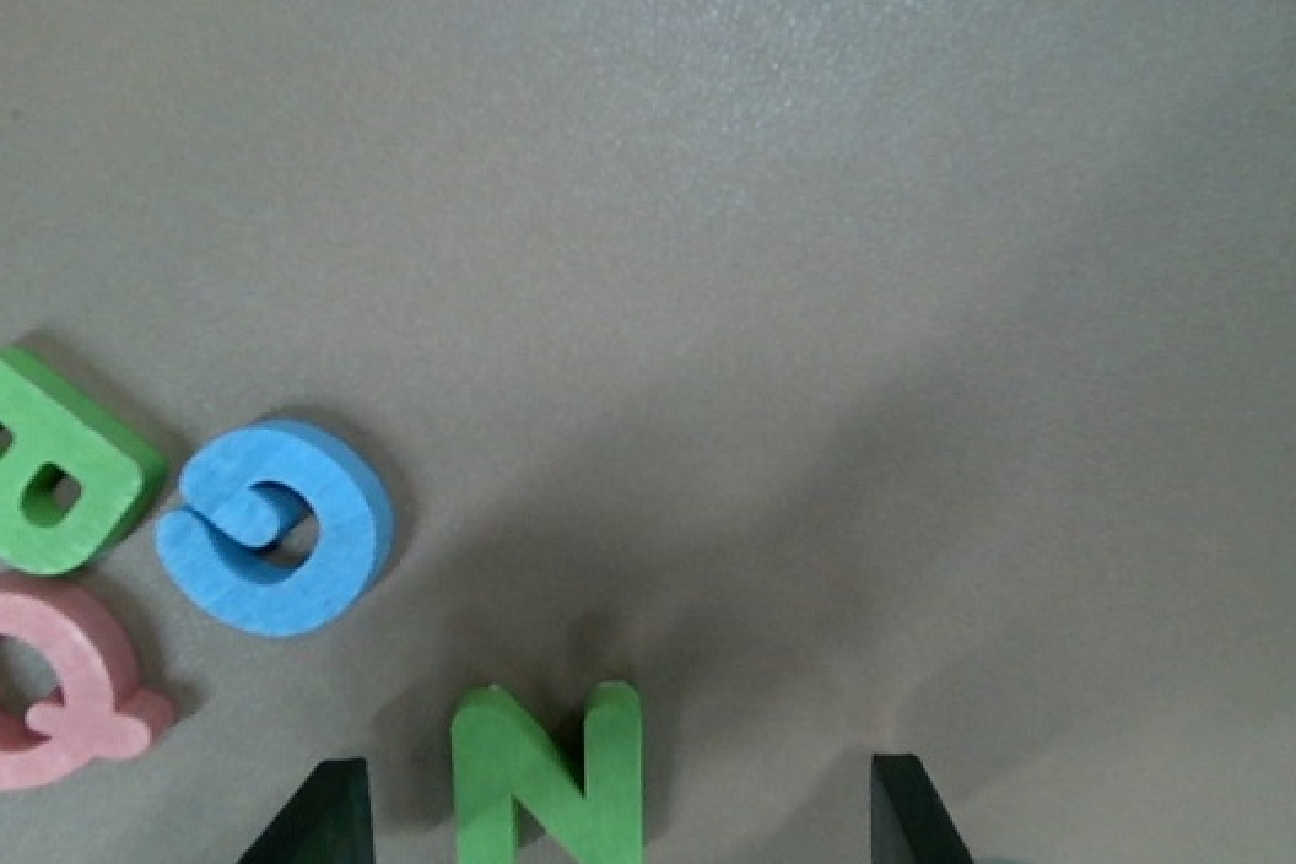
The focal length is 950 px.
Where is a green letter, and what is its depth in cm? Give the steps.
Position in the image: (511, 764)
Opposite edges: (455, 787), (642, 783)
Apparent span = sqrt((642 - 455)^2 + (787 - 783)^2) = 187 px
Physical span: about 2.9 cm
Depth = focal length * physical span / apparent span = 950 * 2.9 / 187 = 14.7 cm
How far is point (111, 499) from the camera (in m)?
0.139
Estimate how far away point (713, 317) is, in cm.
14.3
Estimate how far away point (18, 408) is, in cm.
13.6
